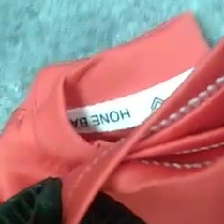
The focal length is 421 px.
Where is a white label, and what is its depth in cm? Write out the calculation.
Position in the image: (116, 114)
Edge pixels: (131, 94), (141, 123)
Apparent size = sqrt((141 - 131)**2 + (123 - 94)**2) = 31 px
Physical size ~ 1.0 cm
Distance = focal length * physical size / apparent size = 421 * 1.0 / 31 = 13.6 cm
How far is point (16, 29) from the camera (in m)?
0.143
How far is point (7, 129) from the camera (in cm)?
14.4
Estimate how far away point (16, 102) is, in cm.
14.9
